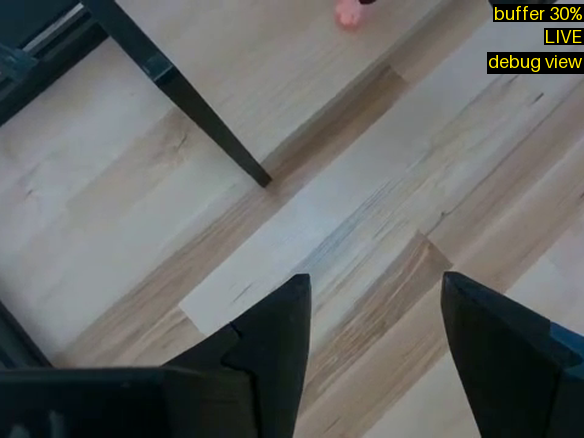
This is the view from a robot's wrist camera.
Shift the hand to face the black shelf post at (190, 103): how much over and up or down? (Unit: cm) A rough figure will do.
Just 8 centimeters left and 4 centimeters up.

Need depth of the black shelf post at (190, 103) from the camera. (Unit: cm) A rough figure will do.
Maybe 19 centimeters.

